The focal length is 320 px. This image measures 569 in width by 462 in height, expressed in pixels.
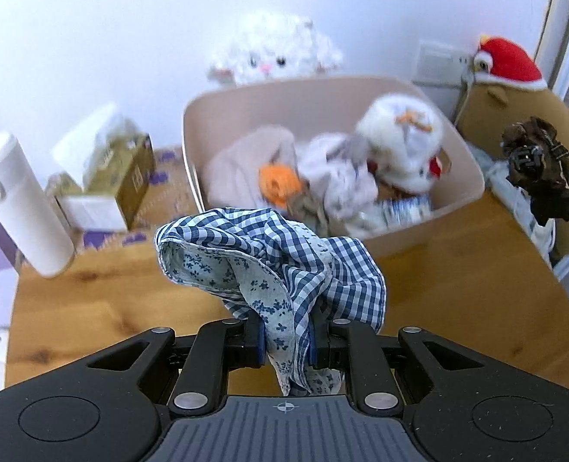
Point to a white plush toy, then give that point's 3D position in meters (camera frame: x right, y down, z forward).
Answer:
(400, 137), at (0.111, -0.090, 0.286)

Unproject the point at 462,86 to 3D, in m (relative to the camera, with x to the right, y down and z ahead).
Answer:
(0.354, -0.290, 0.522)

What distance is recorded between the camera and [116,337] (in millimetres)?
285

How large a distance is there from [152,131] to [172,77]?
3.63 inches

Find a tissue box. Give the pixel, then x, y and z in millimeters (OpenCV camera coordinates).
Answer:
(114,180), at (-208, -63, 352)

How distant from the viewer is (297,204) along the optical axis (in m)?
0.306

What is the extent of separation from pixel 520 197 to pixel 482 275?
0.178 metres

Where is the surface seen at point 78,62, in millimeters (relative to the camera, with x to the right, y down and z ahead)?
(-283, -236, 331)

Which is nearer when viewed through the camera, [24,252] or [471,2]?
[24,252]

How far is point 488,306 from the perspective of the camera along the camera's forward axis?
305 millimetres

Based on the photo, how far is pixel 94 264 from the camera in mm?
338

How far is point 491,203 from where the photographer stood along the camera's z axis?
0.419 m

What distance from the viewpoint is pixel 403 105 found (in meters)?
0.281

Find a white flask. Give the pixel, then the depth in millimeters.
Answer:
[19,202], 243 millimeters

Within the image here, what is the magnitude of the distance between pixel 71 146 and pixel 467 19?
664 millimetres

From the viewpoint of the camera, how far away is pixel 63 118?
0.378 m

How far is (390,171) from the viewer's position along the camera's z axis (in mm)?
331

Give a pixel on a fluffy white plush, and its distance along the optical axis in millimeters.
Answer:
(274, 55), 357 millimeters

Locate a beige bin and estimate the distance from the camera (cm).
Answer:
(403,235), 30.2 cm

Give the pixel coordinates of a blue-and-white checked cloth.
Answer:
(287, 258)

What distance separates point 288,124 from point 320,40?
0.417 feet
